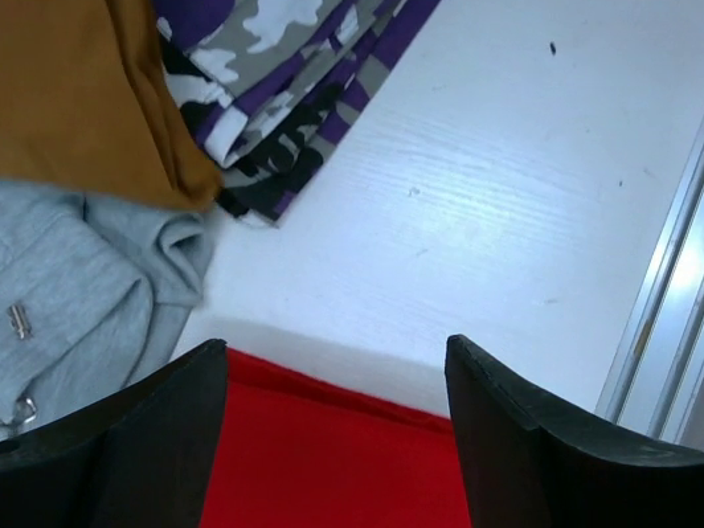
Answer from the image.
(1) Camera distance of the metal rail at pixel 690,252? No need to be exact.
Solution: 34 cm.
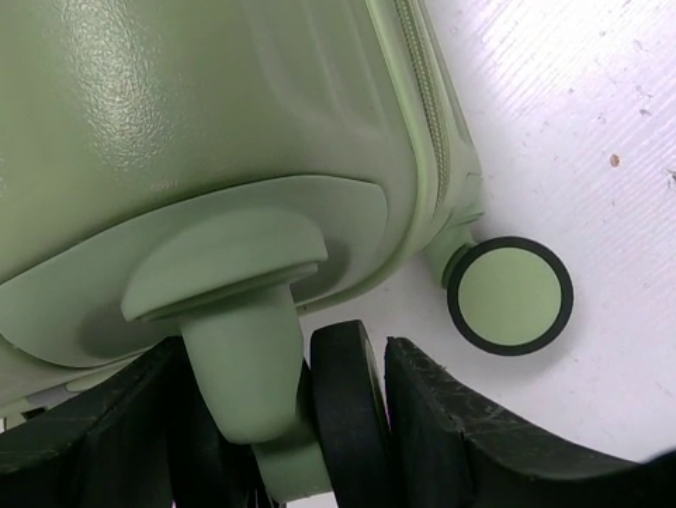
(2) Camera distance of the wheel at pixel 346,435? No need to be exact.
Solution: 12 cm.
